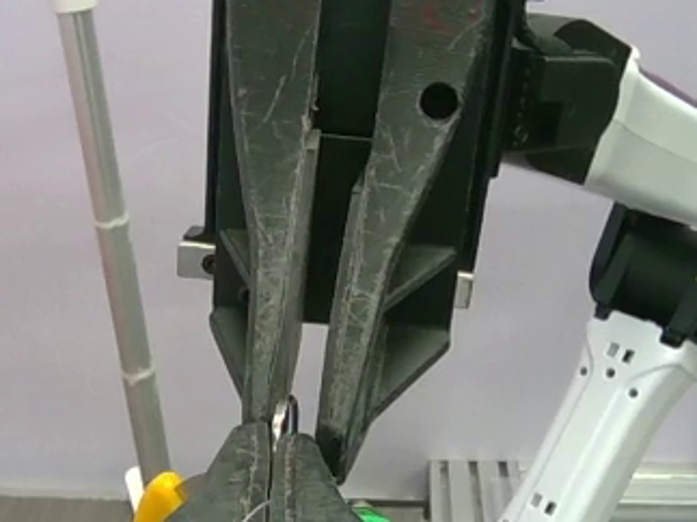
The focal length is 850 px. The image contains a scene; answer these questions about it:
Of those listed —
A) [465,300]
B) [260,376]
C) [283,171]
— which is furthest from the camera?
[465,300]

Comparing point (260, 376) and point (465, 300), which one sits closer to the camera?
point (260, 376)

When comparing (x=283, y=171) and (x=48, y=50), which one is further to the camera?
(x=48, y=50)

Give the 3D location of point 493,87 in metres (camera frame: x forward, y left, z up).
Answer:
(0.216, -0.035, 0.042)

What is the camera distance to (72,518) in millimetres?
803

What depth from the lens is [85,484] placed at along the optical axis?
0.876 meters

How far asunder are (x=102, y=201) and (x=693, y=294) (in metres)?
0.351

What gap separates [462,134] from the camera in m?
0.202

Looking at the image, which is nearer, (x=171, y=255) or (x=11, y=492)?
(x=171, y=255)

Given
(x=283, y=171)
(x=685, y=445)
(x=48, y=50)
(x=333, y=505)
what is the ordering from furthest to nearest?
1. (x=685, y=445)
2. (x=48, y=50)
3. (x=283, y=171)
4. (x=333, y=505)

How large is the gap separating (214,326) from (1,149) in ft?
1.998

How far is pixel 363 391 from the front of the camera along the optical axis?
15.5cm

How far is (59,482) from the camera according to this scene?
0.894 m

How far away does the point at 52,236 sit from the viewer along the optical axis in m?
0.771

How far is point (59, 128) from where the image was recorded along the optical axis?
2.393ft

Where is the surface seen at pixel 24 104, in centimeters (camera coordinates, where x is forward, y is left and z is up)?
(72.1, 27.8, 13.4)

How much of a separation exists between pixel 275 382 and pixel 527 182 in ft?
2.027

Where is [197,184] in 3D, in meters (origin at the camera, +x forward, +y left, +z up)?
(0.741, 0.133, 0.066)

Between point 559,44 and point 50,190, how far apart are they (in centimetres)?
55.7

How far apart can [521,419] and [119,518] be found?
0.411 metres

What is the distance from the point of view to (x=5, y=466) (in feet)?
2.923

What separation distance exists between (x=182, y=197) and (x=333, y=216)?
559 mm

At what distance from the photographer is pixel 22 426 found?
2.844 ft
